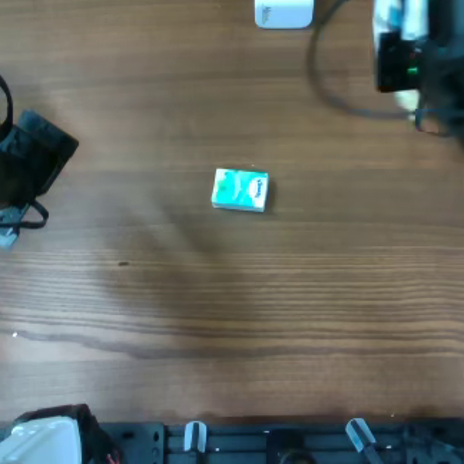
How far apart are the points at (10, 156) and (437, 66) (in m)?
0.422
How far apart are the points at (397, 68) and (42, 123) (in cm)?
38.5
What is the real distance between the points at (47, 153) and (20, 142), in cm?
3.0
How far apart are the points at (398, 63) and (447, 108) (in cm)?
16.0
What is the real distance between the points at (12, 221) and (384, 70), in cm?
42.6
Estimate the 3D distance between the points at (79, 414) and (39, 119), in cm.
31.5
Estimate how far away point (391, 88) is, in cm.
72.5
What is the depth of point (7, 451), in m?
0.558
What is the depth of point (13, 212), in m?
0.670
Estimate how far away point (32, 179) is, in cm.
65.5
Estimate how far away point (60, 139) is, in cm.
68.7
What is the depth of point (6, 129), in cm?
66.4
